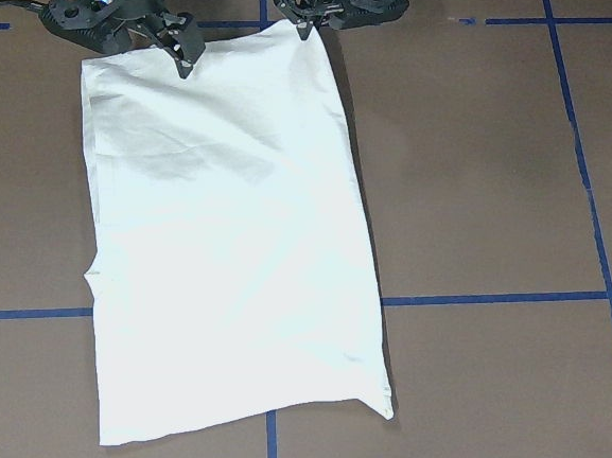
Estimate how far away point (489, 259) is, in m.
0.874
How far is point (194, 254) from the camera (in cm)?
84.8
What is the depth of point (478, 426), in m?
0.787
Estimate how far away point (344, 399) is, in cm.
78.3
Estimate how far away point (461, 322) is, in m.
0.838
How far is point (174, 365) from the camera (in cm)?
79.4
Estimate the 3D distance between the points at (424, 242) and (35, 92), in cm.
52.5
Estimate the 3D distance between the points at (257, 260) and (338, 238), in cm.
9.9
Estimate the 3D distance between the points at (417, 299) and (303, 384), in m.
0.165
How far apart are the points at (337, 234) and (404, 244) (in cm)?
8.3
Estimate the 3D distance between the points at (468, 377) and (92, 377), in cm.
41.0
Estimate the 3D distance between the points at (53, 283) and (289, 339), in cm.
28.0
